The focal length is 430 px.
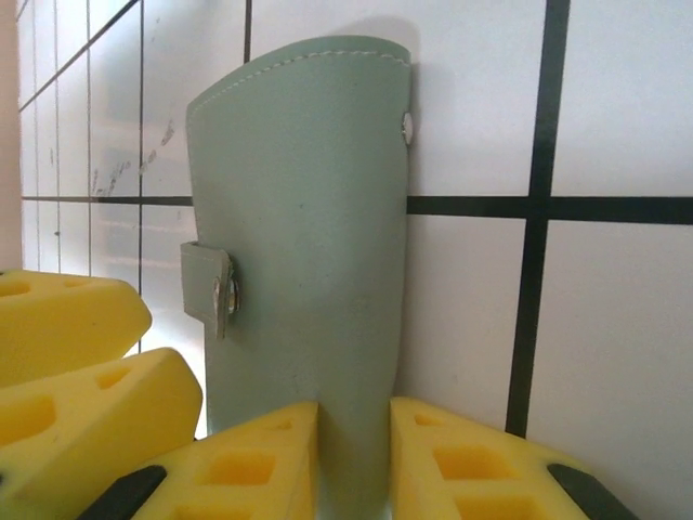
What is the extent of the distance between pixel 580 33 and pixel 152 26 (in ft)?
0.65

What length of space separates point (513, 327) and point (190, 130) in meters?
0.10

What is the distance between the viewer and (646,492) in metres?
0.06

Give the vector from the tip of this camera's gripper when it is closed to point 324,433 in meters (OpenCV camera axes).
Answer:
(-0.007, 0.001, -0.005)

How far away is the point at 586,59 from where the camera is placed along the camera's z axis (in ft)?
0.22

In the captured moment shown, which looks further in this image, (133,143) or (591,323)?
(133,143)

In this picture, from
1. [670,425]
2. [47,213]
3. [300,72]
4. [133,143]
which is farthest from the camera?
[47,213]

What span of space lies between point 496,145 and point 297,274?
46 millimetres

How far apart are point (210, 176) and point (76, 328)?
2.02 inches

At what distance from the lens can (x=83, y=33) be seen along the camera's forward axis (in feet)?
0.93

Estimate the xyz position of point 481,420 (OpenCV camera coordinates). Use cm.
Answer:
(2.7, 3.1, 8.3)

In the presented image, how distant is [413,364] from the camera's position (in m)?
0.10

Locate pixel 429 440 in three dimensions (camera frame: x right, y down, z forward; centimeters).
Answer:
(1.4, 2.9, 7.1)

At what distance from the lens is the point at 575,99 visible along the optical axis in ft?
0.23

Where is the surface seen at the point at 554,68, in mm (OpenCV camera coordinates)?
(35, -33, 71)

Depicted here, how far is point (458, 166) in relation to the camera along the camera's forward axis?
0.279ft

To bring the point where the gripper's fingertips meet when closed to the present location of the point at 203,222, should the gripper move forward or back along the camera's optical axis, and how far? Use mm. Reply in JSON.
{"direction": "forward", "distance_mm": 25}

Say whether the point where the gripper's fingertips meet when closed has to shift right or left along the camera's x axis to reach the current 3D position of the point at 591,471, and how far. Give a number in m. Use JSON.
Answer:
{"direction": "right", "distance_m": 0.038}

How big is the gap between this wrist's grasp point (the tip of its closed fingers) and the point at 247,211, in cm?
5.2

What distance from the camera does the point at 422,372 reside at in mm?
93

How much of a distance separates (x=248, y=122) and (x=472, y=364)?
69 millimetres

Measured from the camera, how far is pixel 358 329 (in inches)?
3.32

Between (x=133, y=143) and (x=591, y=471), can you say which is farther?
(x=133, y=143)

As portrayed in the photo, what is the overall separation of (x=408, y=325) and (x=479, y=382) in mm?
20

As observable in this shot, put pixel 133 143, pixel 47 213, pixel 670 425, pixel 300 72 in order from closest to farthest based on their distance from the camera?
pixel 670 425, pixel 300 72, pixel 133 143, pixel 47 213

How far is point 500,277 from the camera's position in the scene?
0.261 feet

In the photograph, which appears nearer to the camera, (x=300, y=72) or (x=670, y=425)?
(x=670, y=425)
